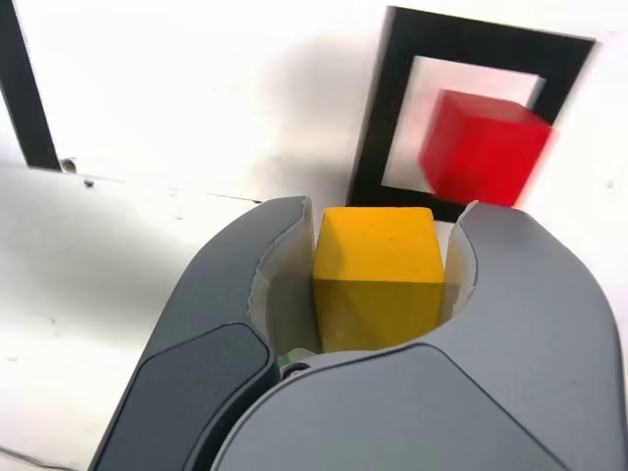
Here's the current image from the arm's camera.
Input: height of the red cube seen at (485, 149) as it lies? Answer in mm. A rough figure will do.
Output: 41 mm
